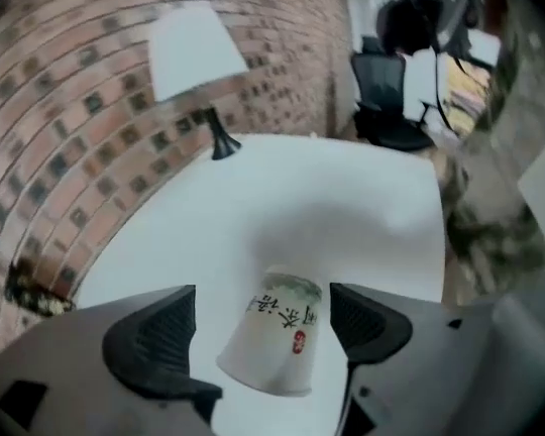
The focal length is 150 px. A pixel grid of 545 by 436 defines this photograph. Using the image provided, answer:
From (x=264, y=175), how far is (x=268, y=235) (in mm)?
146

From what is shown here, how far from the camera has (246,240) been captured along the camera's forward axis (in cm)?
21.3

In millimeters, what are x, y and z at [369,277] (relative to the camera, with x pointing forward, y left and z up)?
(148, -108, -65)

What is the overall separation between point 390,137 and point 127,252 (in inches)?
52.31

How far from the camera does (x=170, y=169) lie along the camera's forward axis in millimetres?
392

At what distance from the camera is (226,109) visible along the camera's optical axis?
0.467 m

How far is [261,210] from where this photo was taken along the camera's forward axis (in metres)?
0.243

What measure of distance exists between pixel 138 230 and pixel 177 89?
318 millimetres

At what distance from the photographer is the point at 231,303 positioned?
163 mm

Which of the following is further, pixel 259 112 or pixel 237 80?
pixel 259 112

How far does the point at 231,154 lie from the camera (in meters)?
0.396

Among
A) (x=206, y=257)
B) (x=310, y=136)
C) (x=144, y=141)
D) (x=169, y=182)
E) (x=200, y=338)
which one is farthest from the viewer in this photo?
(x=310, y=136)

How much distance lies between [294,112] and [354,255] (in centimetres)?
93.1

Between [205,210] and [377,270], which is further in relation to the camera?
[205,210]

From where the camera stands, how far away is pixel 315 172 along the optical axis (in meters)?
0.277

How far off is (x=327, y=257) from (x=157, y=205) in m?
0.398

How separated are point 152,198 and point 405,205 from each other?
0.567 m

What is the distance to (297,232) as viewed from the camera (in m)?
0.204

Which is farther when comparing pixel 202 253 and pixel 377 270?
pixel 202 253

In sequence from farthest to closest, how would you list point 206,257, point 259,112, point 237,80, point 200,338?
point 259,112 > point 237,80 > point 206,257 > point 200,338

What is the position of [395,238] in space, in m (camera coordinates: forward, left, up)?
(0.166, -0.157, -0.027)

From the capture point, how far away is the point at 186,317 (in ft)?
0.215

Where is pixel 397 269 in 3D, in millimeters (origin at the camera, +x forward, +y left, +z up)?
(144, -143, -60)
